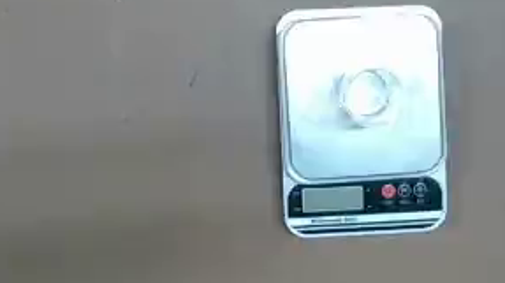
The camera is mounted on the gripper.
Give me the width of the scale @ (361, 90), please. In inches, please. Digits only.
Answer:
5.6
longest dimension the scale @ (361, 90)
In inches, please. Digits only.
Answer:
7.9
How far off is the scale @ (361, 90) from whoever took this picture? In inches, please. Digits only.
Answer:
23.4
